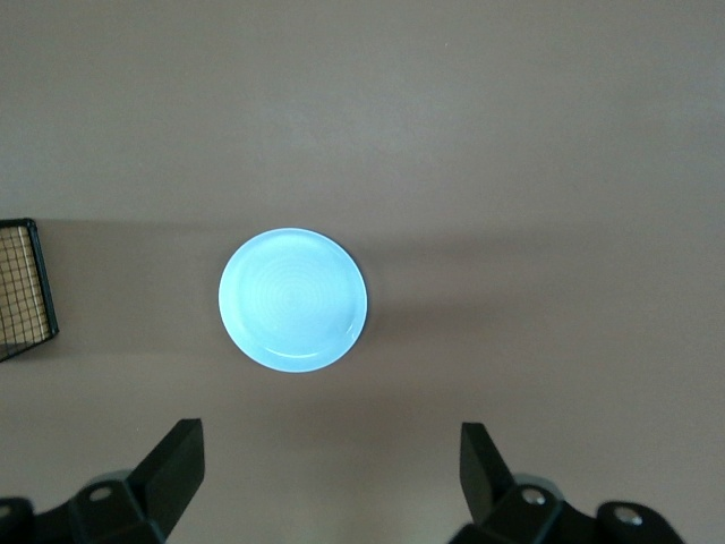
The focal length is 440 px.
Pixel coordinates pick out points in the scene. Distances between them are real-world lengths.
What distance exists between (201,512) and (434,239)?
1.688 feet

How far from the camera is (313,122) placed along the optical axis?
518 millimetres

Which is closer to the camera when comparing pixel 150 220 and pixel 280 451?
pixel 150 220

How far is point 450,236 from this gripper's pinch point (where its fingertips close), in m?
0.407

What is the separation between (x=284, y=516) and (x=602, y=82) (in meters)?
0.700

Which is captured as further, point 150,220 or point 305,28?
point 150,220

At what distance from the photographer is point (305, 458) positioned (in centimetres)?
60.8

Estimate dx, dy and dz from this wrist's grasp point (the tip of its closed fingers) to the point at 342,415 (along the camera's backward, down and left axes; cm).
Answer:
(-43.0, 13.2, 2.0)

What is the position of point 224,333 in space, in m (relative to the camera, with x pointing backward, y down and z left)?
(-0.578, 0.079, 0.186)

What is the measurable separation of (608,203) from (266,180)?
1.362 ft

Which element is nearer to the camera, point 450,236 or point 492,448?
point 492,448

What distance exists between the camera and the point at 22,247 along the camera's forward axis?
541mm

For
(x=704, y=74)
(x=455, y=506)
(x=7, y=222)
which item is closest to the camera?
(x=704, y=74)

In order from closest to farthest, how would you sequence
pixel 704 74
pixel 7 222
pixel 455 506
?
pixel 704 74
pixel 7 222
pixel 455 506

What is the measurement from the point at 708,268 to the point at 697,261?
0.017 meters

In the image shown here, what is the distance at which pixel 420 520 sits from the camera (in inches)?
24.49

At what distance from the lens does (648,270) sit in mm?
540

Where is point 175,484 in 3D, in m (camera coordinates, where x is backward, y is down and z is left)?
(-0.128, 0.062, 0.056)

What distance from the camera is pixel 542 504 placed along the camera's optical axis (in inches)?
3.96

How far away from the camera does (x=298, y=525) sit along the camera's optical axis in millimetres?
630

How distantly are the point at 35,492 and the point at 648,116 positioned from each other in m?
0.960

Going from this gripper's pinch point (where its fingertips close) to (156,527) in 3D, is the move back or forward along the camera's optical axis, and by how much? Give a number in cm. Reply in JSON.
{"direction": "back", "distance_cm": 4.7}

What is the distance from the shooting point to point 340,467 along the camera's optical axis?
1.998 feet

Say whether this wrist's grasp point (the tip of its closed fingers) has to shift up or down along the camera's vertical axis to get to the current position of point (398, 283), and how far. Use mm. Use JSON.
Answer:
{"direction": "up", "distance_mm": 47}

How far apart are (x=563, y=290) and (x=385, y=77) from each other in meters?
0.338

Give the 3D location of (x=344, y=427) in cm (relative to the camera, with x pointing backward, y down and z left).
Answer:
(-59.8, 21.0, 2.8)

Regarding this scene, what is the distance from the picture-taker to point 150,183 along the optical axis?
0.539m
